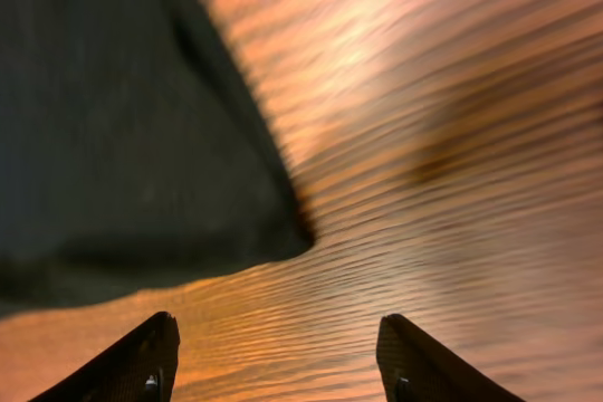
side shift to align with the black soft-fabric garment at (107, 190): Left: 8cm.
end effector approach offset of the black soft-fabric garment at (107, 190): 9cm.
